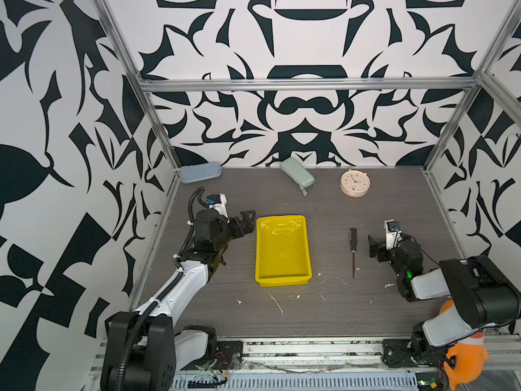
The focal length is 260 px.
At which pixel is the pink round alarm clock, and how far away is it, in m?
(354, 183), 1.142 m
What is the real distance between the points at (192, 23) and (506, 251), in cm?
116.1
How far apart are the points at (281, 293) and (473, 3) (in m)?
1.062
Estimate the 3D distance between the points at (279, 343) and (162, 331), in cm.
46.5
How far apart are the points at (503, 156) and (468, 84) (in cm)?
30.4
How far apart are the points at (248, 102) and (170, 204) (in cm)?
56.2
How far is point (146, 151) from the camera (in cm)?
104.0
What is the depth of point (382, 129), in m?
1.131
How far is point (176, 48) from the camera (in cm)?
86.8
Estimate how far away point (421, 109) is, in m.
1.062
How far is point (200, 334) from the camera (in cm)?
62.9
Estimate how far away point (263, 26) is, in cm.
81.9
